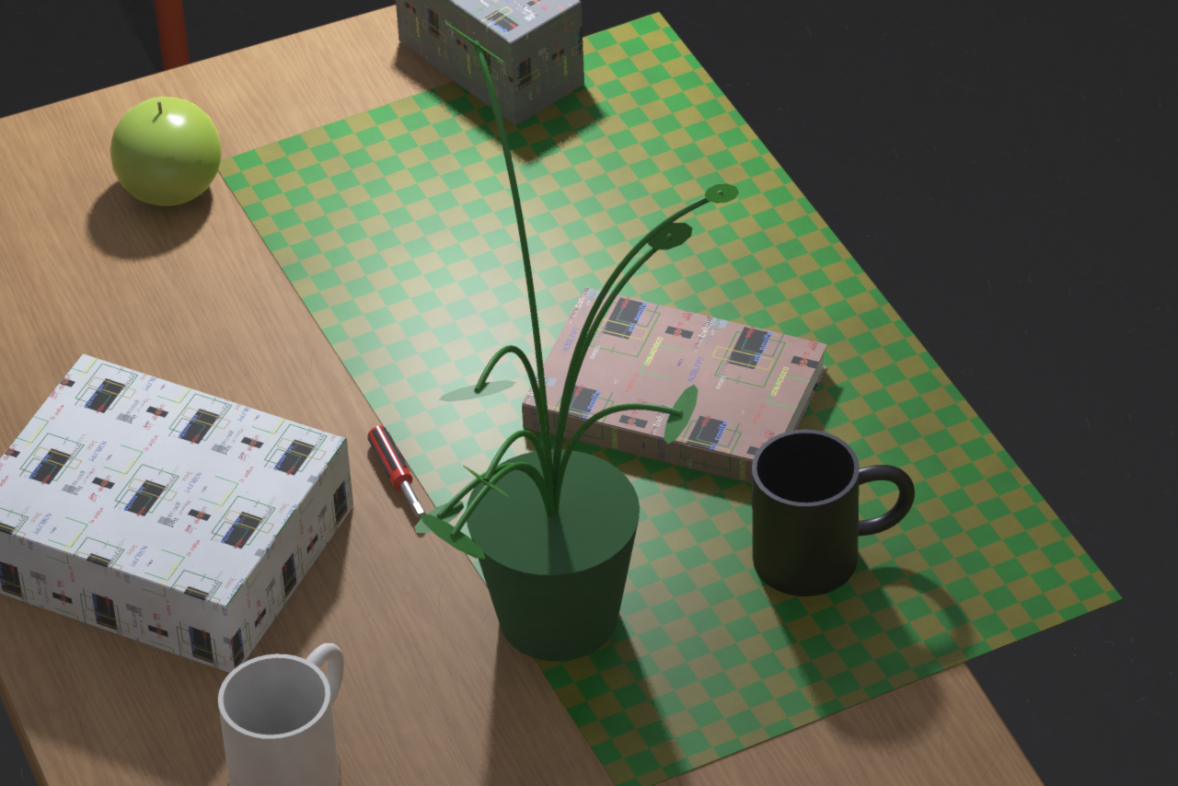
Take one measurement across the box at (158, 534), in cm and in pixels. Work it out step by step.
True size ~ 17.1 cm
Endpoints: (124, 635), (207, 394)
Apparent size = sqrt((207 - 124)**2 + (635 - 394)**2) = 255 px
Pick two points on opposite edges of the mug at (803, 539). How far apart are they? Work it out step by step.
True size ~ 10.2 cm
Endpoints: (778, 590), (850, 446)
Apparent size = sqrt((850 - 778)**2 + (590 - 446)**2) = 161 px
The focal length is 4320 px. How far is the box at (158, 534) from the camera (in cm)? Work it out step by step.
Depth = focal length * true size / apparent size = 4320 * 17.1 / 255 = 289.7 cm
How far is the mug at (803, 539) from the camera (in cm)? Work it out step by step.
Depth = focal length * true size / apparent size = 4320 * 10.2 / 161 = 273.7 cm
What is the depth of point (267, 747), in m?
2.549
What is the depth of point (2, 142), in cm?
304.6
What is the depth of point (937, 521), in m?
2.754
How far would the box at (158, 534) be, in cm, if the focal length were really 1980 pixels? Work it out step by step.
Depth = focal length * true size / apparent size = 1980 * 17.1 / 255 = 132.8 cm
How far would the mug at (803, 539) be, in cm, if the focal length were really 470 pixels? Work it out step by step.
Depth = focal length * true size / apparent size = 470 * 10.2 / 161 = 29.8 cm
